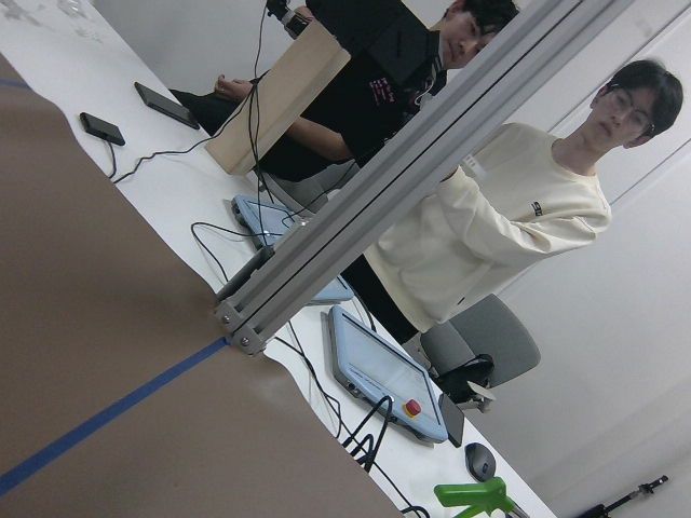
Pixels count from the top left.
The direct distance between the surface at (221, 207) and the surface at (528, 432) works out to 2086 mm.
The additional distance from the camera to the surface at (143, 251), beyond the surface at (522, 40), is 106 mm.
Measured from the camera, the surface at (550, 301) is 2431 mm away.
